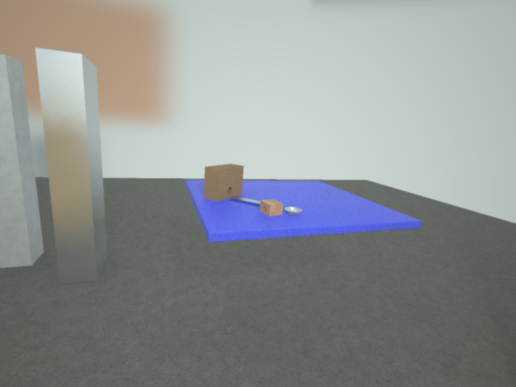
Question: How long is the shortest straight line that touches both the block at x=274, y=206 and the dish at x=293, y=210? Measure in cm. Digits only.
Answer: 1.2

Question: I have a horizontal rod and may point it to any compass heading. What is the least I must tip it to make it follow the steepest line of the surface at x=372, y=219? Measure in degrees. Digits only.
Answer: 1

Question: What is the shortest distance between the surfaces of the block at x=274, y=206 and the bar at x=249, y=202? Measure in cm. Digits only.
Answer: 1.8

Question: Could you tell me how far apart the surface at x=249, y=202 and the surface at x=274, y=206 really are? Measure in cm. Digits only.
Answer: 15.1

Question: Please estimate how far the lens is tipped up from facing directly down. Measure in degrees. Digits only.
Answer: 77

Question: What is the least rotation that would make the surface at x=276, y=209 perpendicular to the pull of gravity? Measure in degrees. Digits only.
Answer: 89

